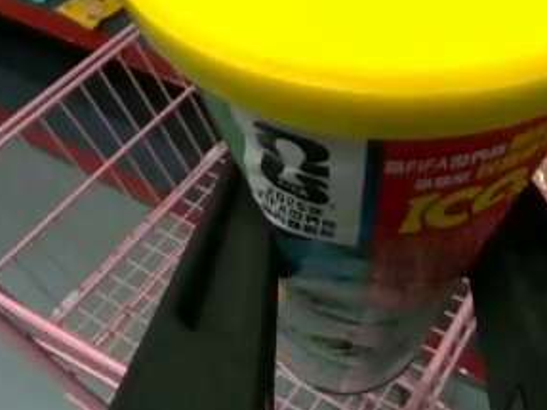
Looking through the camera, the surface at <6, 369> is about 129.8 cm away.
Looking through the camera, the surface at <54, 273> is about 137.1 cm away.
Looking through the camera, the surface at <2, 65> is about 169.8 cm away.
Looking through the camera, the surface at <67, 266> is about 136.7 cm away.
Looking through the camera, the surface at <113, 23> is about 108.9 cm away.
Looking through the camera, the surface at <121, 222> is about 140.3 cm away.
